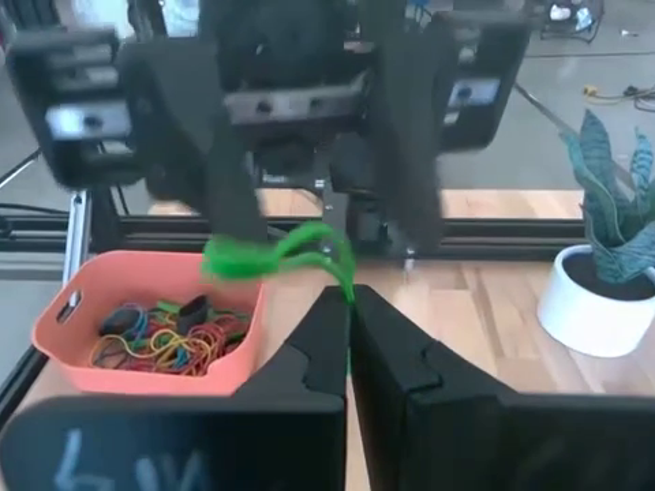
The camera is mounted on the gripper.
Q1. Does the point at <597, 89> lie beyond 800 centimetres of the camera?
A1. No.

